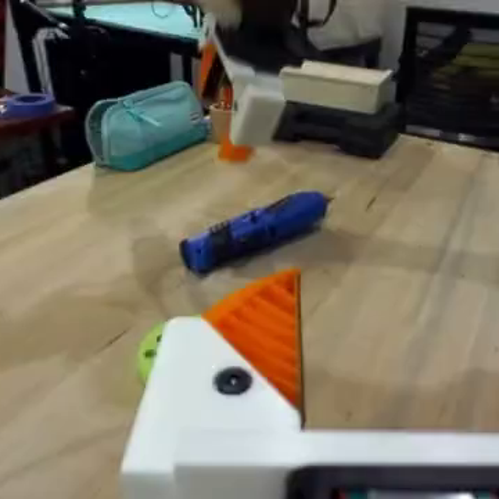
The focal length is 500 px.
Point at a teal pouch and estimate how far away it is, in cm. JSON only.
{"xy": [144, 125], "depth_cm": 76.6}
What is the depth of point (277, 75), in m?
0.441
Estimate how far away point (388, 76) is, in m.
0.931
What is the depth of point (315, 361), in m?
0.440
